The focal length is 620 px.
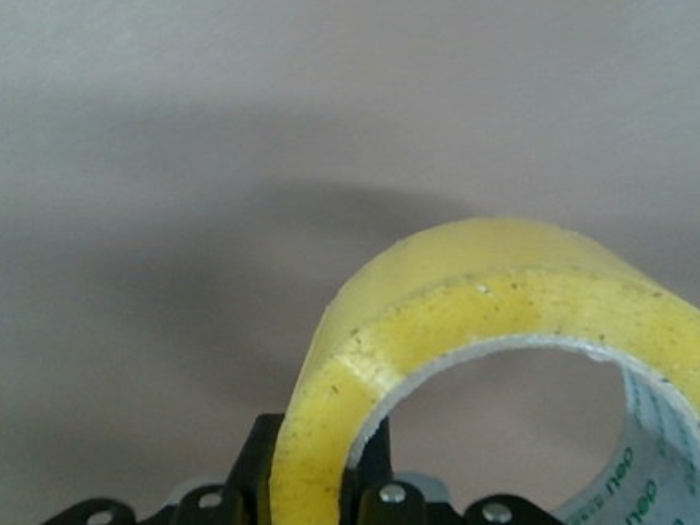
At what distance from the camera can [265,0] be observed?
0.885 ft

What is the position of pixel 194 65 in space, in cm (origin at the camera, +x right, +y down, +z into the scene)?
(-7.3, -9.2, 28.3)

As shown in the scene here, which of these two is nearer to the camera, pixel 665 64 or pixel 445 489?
pixel 445 489

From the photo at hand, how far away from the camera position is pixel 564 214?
0.889 feet

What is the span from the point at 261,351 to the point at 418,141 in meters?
0.128

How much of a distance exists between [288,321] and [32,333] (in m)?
0.143

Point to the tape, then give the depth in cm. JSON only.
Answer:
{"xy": [548, 364], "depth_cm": 28.6}

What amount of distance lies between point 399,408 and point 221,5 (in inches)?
8.22

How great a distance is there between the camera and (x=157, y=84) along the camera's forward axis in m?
0.288

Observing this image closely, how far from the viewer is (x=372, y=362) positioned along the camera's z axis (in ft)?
0.402

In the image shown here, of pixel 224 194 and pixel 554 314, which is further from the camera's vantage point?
pixel 224 194

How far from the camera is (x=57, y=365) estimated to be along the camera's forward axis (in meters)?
0.335

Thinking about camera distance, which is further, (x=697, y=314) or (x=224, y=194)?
(x=224, y=194)

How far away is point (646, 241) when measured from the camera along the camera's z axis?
268 mm

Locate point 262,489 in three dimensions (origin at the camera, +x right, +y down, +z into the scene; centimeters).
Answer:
(-1.8, 4.8, 13.3)

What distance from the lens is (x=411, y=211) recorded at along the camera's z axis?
0.282 m

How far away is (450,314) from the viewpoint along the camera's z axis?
4.71 inches

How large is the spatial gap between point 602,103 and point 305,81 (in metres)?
0.131
